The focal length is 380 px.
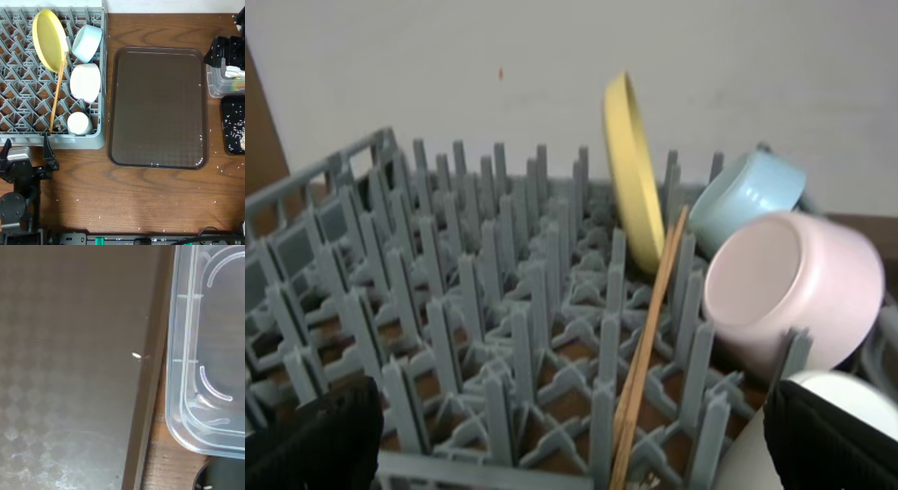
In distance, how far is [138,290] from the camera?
290 millimetres

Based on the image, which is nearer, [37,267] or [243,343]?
[243,343]

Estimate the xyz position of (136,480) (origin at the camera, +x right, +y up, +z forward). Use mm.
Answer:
(11, -88, 293)

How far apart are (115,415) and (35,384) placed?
70 millimetres

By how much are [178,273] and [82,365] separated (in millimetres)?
96

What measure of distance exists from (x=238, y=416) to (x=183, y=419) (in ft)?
0.12

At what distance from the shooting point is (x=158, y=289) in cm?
28.8

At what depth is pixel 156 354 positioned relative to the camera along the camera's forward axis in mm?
289

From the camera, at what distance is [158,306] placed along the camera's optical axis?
288 millimetres

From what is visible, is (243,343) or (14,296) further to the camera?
(14,296)

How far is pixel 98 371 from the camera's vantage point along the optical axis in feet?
0.97

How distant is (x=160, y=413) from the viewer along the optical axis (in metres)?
0.29

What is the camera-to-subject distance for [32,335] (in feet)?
0.99

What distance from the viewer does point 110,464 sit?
29.6cm

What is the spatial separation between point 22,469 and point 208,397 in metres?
0.16

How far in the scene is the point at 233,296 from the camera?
0.908ft

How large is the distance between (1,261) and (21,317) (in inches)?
1.95

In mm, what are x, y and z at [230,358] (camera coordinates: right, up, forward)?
(72, 5, 277)

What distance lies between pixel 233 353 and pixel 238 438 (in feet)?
0.19

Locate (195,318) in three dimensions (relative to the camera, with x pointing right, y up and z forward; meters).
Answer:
(0.049, 0.034, 0.280)

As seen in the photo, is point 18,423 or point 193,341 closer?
point 193,341
